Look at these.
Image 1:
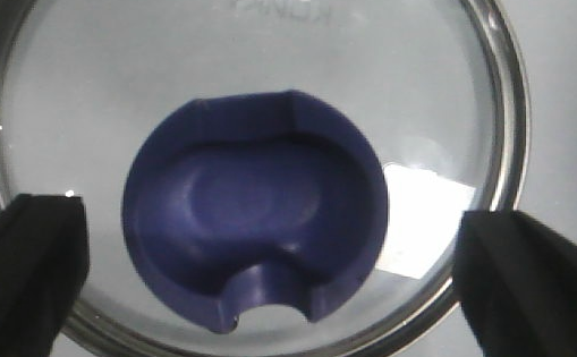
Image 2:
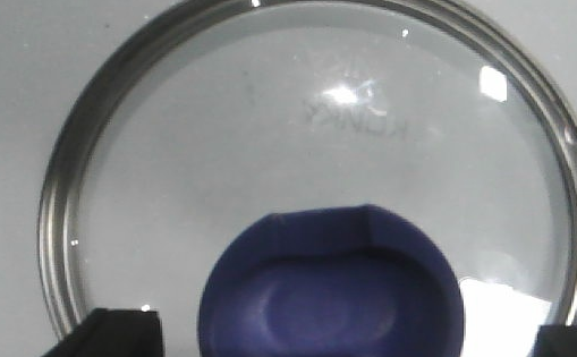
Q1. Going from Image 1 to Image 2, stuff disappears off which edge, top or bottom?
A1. Bottom

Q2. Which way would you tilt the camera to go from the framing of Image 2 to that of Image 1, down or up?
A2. Down

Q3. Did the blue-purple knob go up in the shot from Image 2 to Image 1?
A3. Yes

